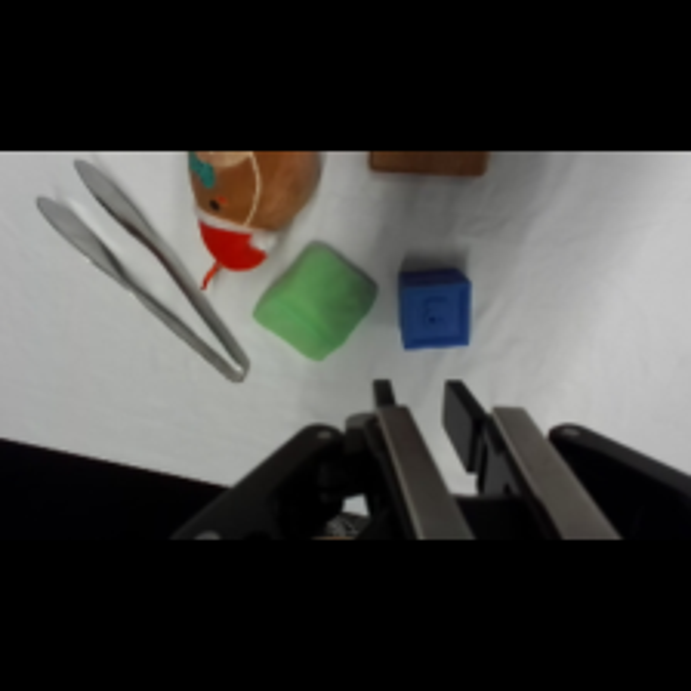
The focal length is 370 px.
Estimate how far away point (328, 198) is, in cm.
33.1
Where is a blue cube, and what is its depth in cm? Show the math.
Position in the image: (436, 306)
Edges: (403, 311), (471, 306)
Size in pixels = √((471 − 403)² + (311 − 306)²) = 68 px
Real size ≈ 5.6 cm
Depth = focal length × real size / size in pixels = 370 × 5.6 / 68 = 30.5 cm
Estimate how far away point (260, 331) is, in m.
0.38
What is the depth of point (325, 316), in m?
0.33
